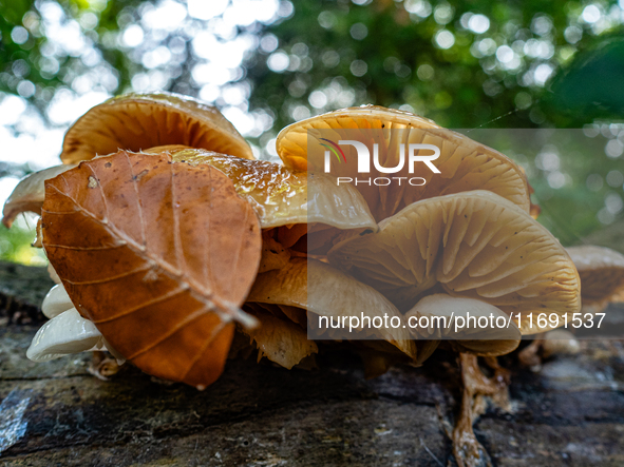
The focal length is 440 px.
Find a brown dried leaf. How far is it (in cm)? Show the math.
Pixel: (154, 258)
Edges: (87, 163), (224, 362)
Size in the image = √((224 − 87)² + (362 − 163)²) = 242 px
Real size ≈ 5.5 cm
Depth = focal length × real size / size in the image = 440 × 5.5 / 242 = 10.0 cm
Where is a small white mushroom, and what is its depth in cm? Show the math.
Pixel: (64, 337)
Edges: (26, 351), (96, 328)
Size in the image = √((96 − 26)² + (351 − 328)²) = 74 px
Real size ≈ 2.1 cm
Depth = focal length × real size / size in the image = 440 × 2.1 / 74 = 12.5 cm
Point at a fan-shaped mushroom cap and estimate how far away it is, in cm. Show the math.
Pixel: (467, 257)
Edges: (338, 242), (577, 274)
Size in the image = √((577 − 338)² + (274 − 242)²) = 241 px
Real size ≈ 7.4 cm
Depth = focal length × real size / size in the image = 440 × 7.4 / 241 = 13.5 cm
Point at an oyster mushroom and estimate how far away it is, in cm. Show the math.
Pixel: (391, 137)
Edges: (279, 135), (526, 181)
Size in the image = √((526 − 279)² + (181 − 135)²) = 251 px
Real size ≈ 8.2 cm
Depth = focal length × real size / size in the image = 440 × 8.2 / 251 = 14.4 cm
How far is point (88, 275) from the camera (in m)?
0.10
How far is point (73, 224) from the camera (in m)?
0.11
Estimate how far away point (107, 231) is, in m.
0.10
